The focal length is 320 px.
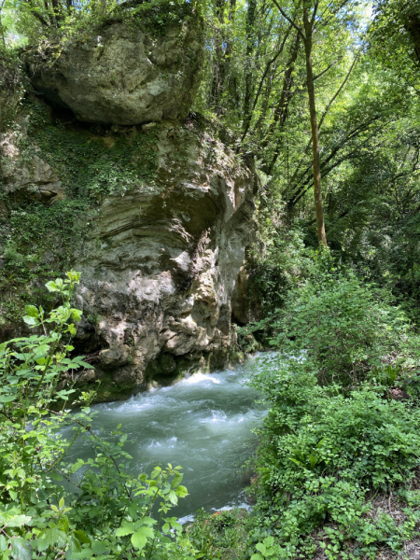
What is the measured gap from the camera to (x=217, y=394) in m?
7.68

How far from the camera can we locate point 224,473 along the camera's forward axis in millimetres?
4586

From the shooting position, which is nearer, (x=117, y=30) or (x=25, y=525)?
(x=25, y=525)

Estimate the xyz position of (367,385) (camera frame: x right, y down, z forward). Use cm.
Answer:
(185, 123, 378)

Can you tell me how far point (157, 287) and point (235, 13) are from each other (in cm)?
1054

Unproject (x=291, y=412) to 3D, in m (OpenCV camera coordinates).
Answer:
(0.92, 1.50, 3.64)

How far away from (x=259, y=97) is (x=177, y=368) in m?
11.3

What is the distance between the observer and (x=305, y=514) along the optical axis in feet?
8.53

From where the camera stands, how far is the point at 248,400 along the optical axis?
7199mm

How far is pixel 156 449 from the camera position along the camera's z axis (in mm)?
5152

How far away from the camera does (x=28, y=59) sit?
7102 mm

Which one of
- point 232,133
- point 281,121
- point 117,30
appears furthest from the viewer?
point 281,121

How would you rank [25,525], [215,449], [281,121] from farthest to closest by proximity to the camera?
[281,121], [215,449], [25,525]

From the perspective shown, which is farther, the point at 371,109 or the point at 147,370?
the point at 371,109

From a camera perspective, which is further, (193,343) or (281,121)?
(281,121)

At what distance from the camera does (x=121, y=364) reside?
6.93 metres

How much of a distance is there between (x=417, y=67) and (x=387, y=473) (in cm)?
1003

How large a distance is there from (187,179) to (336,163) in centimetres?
985

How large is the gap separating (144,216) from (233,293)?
498cm

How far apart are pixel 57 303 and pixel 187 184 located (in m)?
4.21

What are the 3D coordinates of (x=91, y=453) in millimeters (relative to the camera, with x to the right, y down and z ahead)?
(-1771, 2597, 4820)

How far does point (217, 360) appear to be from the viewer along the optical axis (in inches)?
388

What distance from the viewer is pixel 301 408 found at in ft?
11.9
